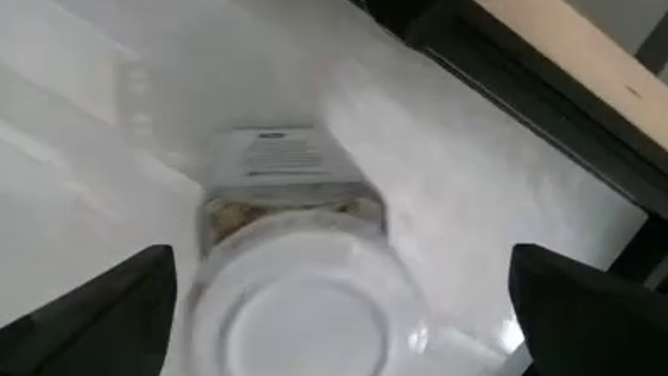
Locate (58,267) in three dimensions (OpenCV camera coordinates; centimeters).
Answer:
(-10.5, 3.0, 20.2)

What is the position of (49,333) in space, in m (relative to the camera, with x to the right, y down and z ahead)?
(-0.036, 0.018, 0.067)

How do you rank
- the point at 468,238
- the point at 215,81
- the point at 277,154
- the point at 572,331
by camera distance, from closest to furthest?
the point at 572,331 < the point at 277,154 < the point at 215,81 < the point at 468,238

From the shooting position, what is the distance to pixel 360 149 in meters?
0.210

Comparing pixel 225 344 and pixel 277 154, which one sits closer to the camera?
pixel 225 344

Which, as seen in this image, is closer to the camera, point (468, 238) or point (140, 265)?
point (140, 265)

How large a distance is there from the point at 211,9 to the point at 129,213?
81mm

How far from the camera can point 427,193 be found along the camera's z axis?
220mm

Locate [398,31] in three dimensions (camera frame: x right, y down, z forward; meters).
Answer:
(0.021, -0.050, 0.176)

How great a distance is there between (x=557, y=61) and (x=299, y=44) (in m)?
0.094

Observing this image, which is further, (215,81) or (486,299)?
(486,299)

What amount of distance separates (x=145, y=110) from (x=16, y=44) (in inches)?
1.89

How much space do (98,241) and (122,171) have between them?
30 mm

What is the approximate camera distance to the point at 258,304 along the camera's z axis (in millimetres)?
102

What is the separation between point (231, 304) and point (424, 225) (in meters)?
0.134

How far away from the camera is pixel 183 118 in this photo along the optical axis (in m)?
0.194

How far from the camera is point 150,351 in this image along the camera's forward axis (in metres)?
0.092

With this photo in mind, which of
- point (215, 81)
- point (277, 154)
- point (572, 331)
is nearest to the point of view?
point (572, 331)

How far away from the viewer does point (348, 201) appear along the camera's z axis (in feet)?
0.433

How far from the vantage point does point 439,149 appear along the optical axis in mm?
216

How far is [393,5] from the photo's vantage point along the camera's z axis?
0.577ft

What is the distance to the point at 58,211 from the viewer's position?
196 mm

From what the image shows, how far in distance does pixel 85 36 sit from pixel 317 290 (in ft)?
0.437
